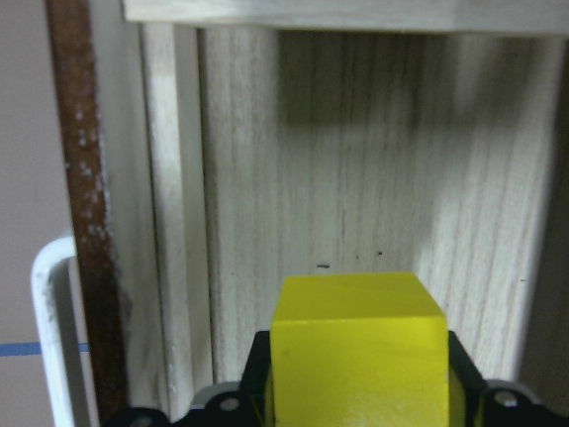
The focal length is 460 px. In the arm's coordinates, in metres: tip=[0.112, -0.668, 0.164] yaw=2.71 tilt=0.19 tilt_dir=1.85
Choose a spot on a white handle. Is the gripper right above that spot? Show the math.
White handle: pixel (43, 327)
Going straight down, the gripper lands at: (353, 355)
Gap right in the image ≈ -0.106 m
Gap up in the image ≈ 0.013 m
Image right, in the arm's axes = (cos(yaw), sin(yaw)) = (cos(2.71), sin(2.71)) = (-0.908, 0.418)
Image up, in the arm's axes = (-sin(yaw), cos(yaw)) = (-0.418, -0.908)
Move = gap right × image right + gap up × image up = -0.106 × (-0.908, 0.418) + 0.013 × (-0.418, -0.908) = (0.091, -0.056) m
Target = tip + move = (0.112, -0.668) + (0.091, -0.056) = (0.203, -0.724) m
Length of the move = √(0.091² + (-0.056)²) = 0.107 m
Lined up (within 0.02 m)? 0.107 ≥ 0.02, so no
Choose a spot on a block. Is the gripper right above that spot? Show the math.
Block: pixel (357, 348)
Going straight down, the gripper lands at: (353, 355)
Gap right in the image ≈ -0.004 m
Gap up in the image ≈ 0.018 m
Image right, in the arm's axes = (cos(yaw), sin(yaw)) = (cos(2.71), sin(2.71)) = (-0.908, 0.418)
Image up, in the arm's axes = (-sin(yaw), cos(yaw)) = (-0.418, -0.908)
Move = gap right × image right + gap up × image up = -0.004 × (-0.908, 0.418) + 0.018 × (-0.418, -0.908) = (-0.004, -0.018) m
Target = tip + move = (0.112, -0.668) + (-0.004, -0.018) = (0.108, -0.686) m
Length of the move = √((-0.004)² + (-0.018)²) = 0.018 m
Lined up (within 0.02 m)? 0.018 < 0.02, so yes
